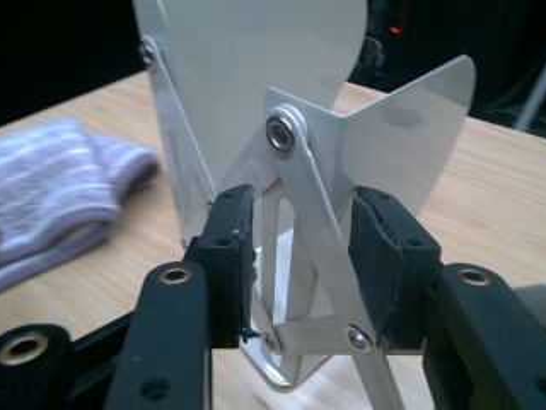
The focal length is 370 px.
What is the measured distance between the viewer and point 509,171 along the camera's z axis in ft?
1.10

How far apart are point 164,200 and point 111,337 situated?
0.24 meters

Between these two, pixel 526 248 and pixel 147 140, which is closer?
pixel 526 248

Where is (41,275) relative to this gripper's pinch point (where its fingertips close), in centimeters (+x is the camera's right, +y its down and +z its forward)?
(-15.7, 3.9, 12.4)

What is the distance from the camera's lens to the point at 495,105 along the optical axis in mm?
1522

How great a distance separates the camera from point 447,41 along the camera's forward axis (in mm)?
1504

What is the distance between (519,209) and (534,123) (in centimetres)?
174.6

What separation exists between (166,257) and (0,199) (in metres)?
0.11

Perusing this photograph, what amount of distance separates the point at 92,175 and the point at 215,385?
152 mm

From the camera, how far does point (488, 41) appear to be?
133.0cm

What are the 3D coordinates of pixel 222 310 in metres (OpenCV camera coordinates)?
(-0.010, 0.022, 0.077)

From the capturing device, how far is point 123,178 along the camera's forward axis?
10.22 inches

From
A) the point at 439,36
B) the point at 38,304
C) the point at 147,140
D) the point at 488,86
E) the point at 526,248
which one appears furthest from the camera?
the point at 439,36

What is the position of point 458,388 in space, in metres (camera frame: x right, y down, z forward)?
(0.033, 0.032, 0.065)

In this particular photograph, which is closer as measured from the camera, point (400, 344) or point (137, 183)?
point (400, 344)

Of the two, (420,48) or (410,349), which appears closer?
(410,349)

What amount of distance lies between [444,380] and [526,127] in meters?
1.77

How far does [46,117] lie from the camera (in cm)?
39.3

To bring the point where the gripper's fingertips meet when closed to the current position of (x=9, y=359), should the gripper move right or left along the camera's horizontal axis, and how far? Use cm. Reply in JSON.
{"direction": "left", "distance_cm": 4.8}

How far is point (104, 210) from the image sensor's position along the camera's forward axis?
0.24 m

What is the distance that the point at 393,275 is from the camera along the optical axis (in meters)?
0.08

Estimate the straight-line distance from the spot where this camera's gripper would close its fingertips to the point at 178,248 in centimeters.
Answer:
16.4

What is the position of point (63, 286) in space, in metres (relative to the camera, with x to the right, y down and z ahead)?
(-0.131, 0.051, 0.231)

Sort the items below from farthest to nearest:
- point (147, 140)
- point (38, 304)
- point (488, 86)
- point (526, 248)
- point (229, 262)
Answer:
1. point (488, 86)
2. point (147, 140)
3. point (526, 248)
4. point (38, 304)
5. point (229, 262)

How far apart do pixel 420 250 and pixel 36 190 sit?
0.25 m

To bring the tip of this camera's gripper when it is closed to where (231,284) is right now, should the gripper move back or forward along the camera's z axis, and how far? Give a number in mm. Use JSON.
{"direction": "back", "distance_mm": 37}

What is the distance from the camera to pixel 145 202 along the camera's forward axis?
29.2 centimetres
